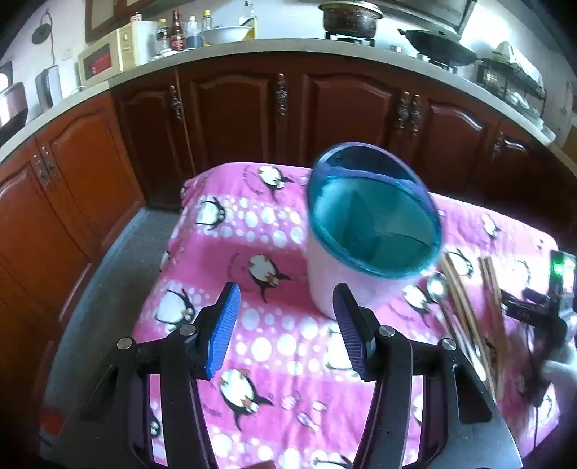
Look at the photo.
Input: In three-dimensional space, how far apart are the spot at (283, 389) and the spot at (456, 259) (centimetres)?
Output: 29.7 centimeters
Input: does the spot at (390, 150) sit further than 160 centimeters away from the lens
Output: No
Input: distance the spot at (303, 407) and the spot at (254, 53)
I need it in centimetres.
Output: 79.8 centimeters
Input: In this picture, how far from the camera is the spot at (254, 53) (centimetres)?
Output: 50.7 centimeters
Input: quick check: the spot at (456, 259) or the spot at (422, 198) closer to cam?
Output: The spot at (422, 198)
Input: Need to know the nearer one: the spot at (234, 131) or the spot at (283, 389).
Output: The spot at (283, 389)
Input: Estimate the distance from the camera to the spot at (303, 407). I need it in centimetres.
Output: 15.3 centimeters
